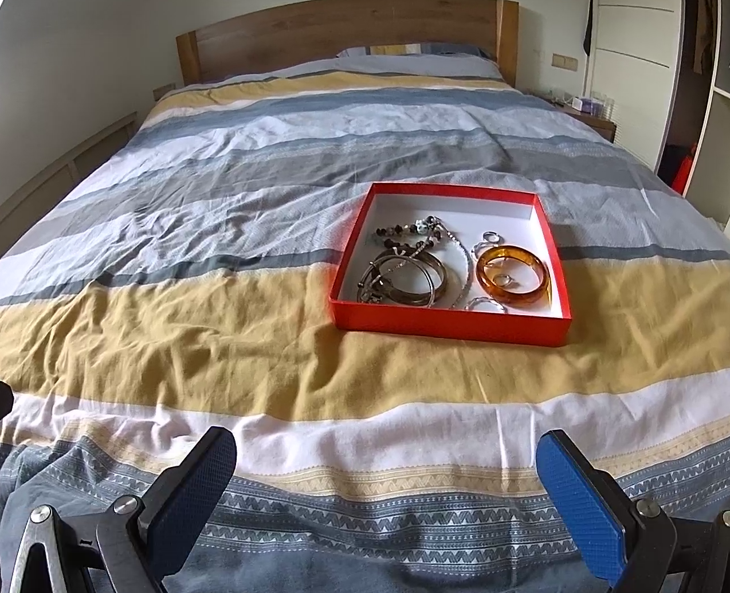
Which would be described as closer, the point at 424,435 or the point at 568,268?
the point at 424,435

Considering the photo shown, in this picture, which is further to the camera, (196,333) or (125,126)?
(125,126)

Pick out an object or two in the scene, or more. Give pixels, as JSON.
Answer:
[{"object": "small ring", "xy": [504, 279]}, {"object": "pale chain", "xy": [469, 279]}, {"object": "translucent amber bangle", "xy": [541, 276]}, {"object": "dark beaded strand", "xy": [408, 232]}]

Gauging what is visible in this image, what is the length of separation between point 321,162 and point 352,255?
0.315 meters

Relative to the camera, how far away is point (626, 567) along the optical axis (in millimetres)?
37

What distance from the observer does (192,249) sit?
0.418m

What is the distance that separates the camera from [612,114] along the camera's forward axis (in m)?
1.363

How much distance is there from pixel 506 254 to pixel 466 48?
1667 mm

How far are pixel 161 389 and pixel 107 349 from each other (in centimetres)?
10.8

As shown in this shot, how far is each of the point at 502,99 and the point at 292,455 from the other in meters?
1.223

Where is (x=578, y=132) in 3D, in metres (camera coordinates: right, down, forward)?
(0.538, -0.442, 0.722)

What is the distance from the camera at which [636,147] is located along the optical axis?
4.034 ft

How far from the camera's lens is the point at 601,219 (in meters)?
0.400

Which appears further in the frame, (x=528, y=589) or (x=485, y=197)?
(x=485, y=197)

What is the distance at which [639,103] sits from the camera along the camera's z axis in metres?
1.118

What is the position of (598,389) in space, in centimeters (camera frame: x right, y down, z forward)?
(18.3, 7.0, 22.7)

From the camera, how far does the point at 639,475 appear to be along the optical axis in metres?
0.166

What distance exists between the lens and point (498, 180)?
47.6 cm
